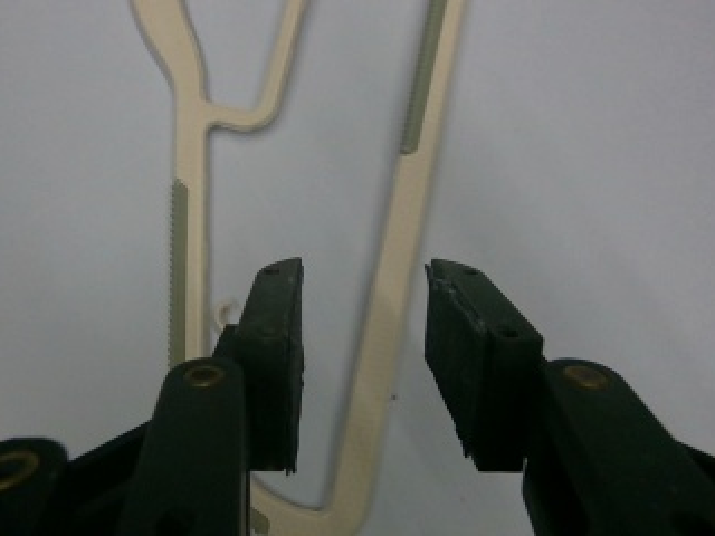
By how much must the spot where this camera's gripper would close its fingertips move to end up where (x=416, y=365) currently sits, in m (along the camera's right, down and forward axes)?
(0.019, 0.027, 0.056)

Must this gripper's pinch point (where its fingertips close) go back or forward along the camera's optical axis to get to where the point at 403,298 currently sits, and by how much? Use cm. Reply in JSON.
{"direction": "forward", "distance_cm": 5.9}

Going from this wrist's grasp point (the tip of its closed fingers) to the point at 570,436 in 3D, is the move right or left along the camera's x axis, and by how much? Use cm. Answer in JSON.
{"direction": "right", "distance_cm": 2.5}

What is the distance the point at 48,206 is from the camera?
0.161 metres

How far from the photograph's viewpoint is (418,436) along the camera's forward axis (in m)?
0.166

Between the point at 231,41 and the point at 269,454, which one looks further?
the point at 231,41

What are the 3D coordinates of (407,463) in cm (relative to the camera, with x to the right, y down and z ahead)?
(1.7, 6.6, 16.4)

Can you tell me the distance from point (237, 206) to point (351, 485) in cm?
10.2

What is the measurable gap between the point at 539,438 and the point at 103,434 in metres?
0.140

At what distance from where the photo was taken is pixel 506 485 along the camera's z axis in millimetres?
167

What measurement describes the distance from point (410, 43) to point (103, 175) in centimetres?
12.3

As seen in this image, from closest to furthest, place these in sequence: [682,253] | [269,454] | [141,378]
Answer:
[269,454]
[141,378]
[682,253]

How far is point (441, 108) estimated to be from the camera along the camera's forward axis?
0.600 feet

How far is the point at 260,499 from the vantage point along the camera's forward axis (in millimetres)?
157

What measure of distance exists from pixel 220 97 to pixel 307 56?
0.118ft

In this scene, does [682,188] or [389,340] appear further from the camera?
[682,188]

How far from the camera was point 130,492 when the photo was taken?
50 millimetres

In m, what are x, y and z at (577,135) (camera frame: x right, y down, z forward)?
(0.082, -0.050, 0.188)

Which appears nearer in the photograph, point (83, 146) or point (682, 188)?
point (83, 146)

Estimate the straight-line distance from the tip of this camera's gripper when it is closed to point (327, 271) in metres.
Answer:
0.058

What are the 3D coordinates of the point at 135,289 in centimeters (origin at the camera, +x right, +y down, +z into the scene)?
(-7.6, 0.7, 16.1)

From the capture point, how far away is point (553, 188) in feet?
0.602

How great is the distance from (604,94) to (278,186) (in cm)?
13.0

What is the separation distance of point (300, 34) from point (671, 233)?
156mm

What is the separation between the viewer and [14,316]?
0.155 metres

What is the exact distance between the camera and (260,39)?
0.586ft

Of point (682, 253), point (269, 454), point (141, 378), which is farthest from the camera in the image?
point (682, 253)
